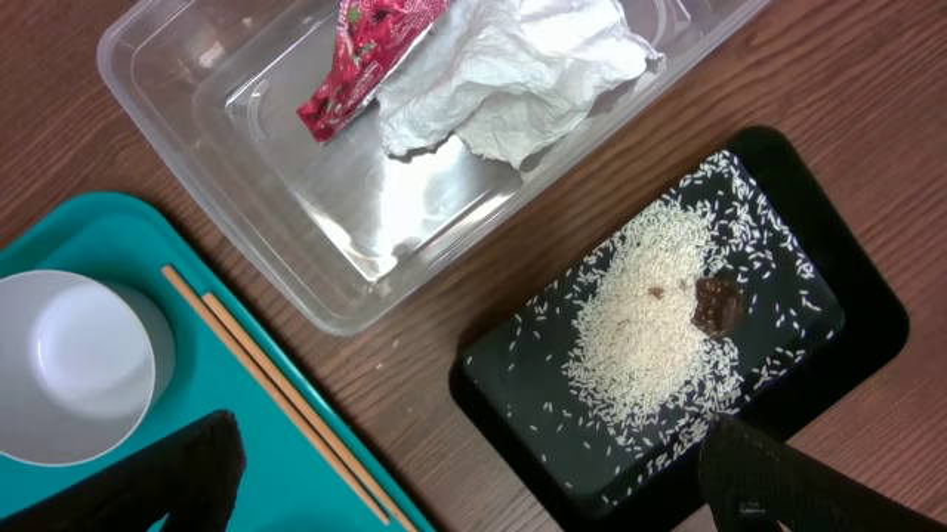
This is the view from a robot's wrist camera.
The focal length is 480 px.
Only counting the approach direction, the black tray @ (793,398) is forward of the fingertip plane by eight inches.
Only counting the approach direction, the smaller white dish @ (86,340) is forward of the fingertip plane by eight inches.
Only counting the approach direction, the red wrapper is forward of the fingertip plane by ten inches.
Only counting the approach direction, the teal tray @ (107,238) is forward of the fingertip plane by nine inches.
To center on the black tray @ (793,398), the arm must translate right.
